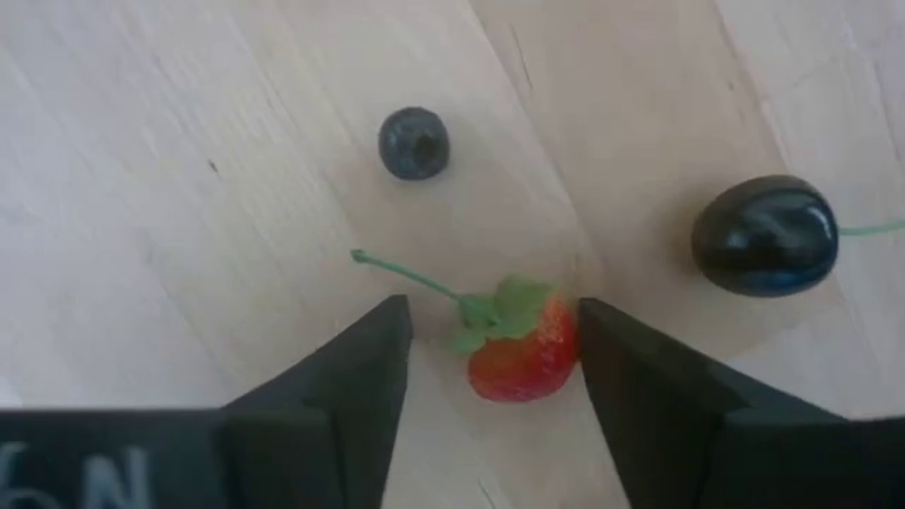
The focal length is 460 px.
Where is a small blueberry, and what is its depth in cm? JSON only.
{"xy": [412, 144], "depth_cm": 9.7}
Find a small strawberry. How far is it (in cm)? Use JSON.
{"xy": [522, 351], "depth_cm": 9.6}
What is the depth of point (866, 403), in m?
0.112
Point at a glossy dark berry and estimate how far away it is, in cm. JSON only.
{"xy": [765, 232], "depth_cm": 8.7}
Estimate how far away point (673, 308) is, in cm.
11.1
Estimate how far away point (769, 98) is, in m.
0.107
